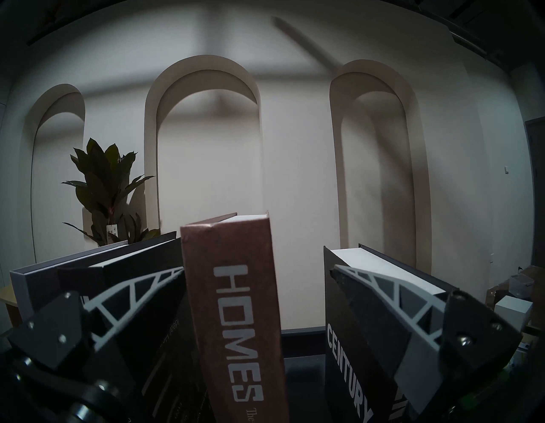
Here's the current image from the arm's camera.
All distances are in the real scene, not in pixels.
[request] The point at [357, 341] and the point at [356, 192]: distance? Use a full sentence.
[reply] The straight-line distance between the point at [357, 341] and the point at [356, 192] is 1.62 m.
[request] I want to know how far the point at [157, 32] is from the point at [249, 138]. Use a full sentence.
[reply] The distance of the point at [157, 32] from the point at [249, 138] is about 1.10 m.
[request] From where this photo was taken, how far away is the point at [157, 32]? Use a full sentence.
[reply] Measured from the camera, the point at [157, 32] is 1.30 m away.
[request] Along the viewing direction, how far away is the point at [356, 192]? Use a full sentence.
[reply] Measured from the camera, the point at [356, 192] is 1.62 m away.
[request] In three-dimensional space, how far apart are the point at [322, 223] and the point at [376, 204]? Reply in plain English.
[reply] Straight-line distance, the point at [322, 223] to the point at [376, 204]: 0.59 m.
[request] Estimate the distance between the camera and the point at [322, 223]. Use a full sentence.
[reply] The distance from the camera to the point at [322, 223] is 1.40 m.
